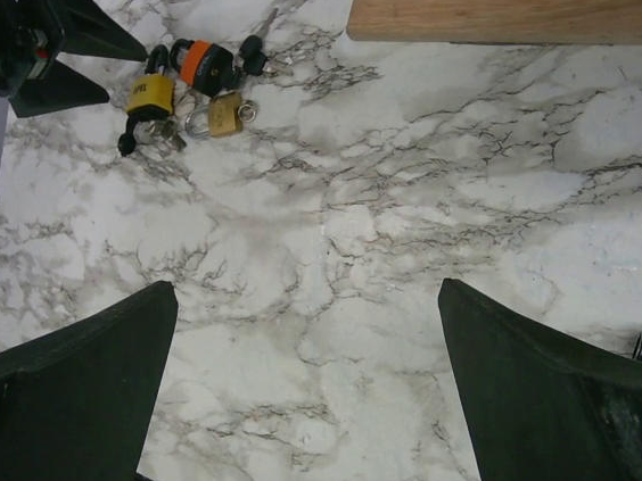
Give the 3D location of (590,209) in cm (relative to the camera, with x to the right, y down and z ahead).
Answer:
(16.5, -1.9, 27.0)

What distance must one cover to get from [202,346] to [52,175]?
0.315 meters

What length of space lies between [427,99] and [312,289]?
17.0 centimetres

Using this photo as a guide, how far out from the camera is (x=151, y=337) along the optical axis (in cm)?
12.9

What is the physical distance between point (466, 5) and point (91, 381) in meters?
0.320

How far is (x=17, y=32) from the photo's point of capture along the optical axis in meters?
0.315

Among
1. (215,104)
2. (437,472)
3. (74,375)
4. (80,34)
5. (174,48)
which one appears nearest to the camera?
(74,375)

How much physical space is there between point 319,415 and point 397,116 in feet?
0.780

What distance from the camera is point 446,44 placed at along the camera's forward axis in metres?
0.321

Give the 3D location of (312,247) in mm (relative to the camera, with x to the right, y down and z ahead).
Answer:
(-7, 5, 363)

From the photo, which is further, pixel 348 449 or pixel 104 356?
pixel 348 449

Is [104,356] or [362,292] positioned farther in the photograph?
[362,292]

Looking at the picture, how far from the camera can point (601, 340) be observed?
0.263 meters

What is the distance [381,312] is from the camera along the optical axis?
1.084 ft

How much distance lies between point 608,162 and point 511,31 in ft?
0.346

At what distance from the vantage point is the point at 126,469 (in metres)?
0.112

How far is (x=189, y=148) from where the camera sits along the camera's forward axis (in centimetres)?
43.8

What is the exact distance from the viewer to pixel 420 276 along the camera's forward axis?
0.318m

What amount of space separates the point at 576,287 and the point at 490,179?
87 mm

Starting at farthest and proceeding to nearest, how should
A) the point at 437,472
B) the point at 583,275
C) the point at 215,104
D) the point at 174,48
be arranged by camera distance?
the point at 174,48, the point at 215,104, the point at 437,472, the point at 583,275

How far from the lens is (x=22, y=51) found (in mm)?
320

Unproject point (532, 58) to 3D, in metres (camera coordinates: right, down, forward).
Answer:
(0.141, -0.122, 0.292)
